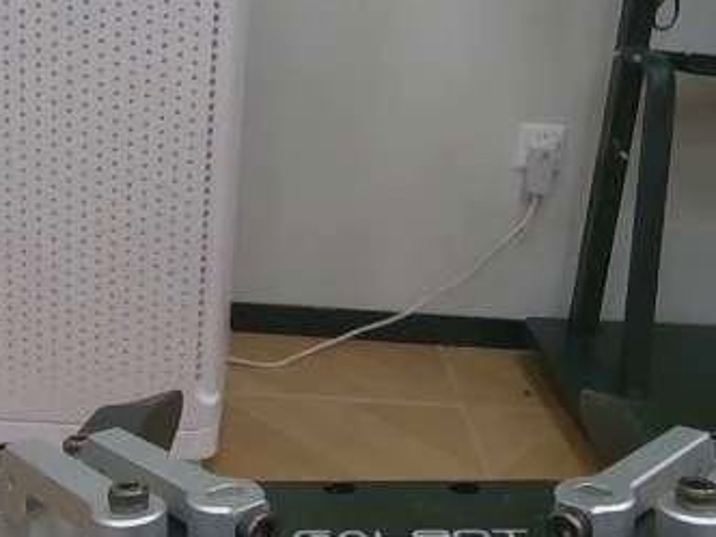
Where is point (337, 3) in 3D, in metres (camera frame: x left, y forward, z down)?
(0.034, 1.404, -0.449)

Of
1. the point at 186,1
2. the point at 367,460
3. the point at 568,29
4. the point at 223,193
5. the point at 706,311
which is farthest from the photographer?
the point at 706,311

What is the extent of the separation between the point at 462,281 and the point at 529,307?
14.1 cm

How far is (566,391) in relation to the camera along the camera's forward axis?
1322 mm

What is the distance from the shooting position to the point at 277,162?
149.2 centimetres

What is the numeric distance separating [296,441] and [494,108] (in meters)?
0.668

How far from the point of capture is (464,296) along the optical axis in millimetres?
1602

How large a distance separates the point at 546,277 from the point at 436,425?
41.4 centimetres

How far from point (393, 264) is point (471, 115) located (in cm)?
30.7

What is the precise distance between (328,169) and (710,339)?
75.4cm

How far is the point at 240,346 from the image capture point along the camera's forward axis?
1520 mm

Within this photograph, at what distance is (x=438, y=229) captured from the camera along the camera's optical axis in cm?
155.4

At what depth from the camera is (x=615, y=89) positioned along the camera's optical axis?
1350 mm

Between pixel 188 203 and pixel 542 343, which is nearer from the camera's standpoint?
pixel 188 203

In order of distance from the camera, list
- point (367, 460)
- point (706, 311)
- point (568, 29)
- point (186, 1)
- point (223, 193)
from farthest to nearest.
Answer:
point (706, 311) → point (568, 29) → point (367, 460) → point (223, 193) → point (186, 1)

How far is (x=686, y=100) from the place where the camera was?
4.885 feet

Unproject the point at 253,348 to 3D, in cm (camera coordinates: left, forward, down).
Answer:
(18.8, 152.9, 14.2)

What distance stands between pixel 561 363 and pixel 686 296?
0.389 meters

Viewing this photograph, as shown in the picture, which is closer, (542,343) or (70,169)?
(70,169)

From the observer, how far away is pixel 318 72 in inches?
56.76

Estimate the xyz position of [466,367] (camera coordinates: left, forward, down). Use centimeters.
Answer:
(-19.5, 153.9, 17.6)

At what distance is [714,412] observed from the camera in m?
1.280

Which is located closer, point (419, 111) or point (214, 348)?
point (214, 348)
